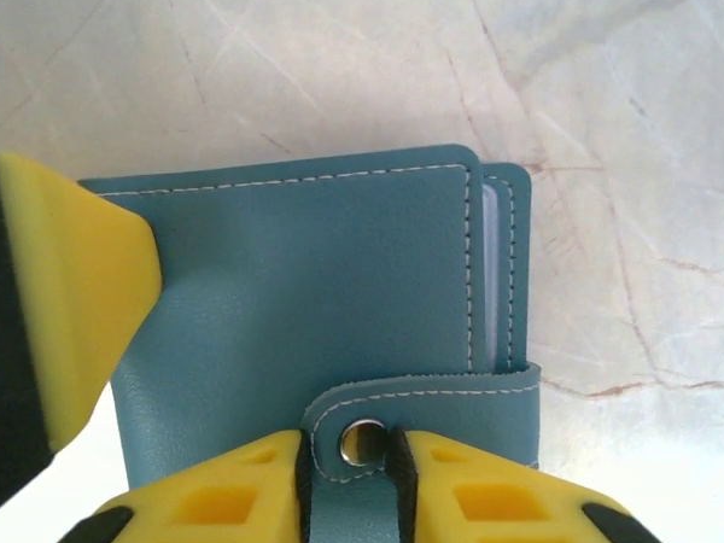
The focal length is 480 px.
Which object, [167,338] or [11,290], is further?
[167,338]

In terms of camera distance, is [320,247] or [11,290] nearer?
[11,290]

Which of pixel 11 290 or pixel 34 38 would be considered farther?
pixel 34 38

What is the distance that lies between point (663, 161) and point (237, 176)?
86mm

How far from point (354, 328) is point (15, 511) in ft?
0.290

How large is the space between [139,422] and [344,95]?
0.076m

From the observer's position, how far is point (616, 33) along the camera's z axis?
9.4 centimetres

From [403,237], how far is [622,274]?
5.3 centimetres

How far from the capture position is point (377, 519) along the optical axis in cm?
9.4

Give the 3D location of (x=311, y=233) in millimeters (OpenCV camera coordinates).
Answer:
(-9, -7, 84)

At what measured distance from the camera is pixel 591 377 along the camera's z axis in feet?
0.352

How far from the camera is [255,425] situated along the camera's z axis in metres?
0.092

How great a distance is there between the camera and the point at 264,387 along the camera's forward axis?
90 millimetres

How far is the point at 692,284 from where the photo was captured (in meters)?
0.105

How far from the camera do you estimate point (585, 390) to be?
0.354ft

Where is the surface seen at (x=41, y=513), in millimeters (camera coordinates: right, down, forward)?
(-72, 54, 102)

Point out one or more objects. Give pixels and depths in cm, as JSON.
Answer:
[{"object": "strap", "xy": [426, 409], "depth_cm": 8.9}, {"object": "metal snap", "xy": [362, 443], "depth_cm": 8.9}]

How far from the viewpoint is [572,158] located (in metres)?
0.098
